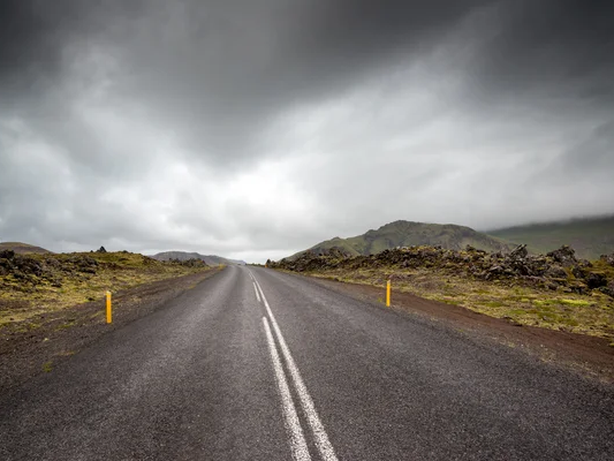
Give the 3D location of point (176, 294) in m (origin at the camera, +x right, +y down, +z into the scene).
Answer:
(-8.58, 4.26, 18.51)

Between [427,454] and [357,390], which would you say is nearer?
[427,454]

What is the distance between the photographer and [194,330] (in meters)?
9.30

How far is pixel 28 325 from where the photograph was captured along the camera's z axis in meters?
10.5

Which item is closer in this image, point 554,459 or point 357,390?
point 554,459

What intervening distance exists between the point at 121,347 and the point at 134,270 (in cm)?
4050

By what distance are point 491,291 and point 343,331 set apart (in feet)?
43.3

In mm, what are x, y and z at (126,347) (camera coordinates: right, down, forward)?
(-4930, 3208, 7595)

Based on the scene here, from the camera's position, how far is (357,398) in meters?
4.92

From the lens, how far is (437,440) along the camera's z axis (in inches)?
151

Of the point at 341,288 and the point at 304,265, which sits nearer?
the point at 341,288

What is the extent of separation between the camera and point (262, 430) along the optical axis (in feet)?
13.0

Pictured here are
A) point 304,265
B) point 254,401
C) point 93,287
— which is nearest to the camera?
point 254,401

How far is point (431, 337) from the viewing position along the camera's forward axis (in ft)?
28.5

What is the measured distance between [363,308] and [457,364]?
7054mm

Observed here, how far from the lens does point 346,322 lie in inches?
413

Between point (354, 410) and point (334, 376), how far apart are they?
132 cm

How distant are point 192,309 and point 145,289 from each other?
11.1 m

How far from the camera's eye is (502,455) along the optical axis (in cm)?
361

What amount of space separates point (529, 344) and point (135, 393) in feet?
32.4

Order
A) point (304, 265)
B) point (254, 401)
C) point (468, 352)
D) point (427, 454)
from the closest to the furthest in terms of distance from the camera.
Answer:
point (427, 454)
point (254, 401)
point (468, 352)
point (304, 265)

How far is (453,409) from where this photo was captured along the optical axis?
183 inches

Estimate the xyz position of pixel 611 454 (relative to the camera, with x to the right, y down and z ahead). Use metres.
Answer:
(3.72, 2.76, 3.73)
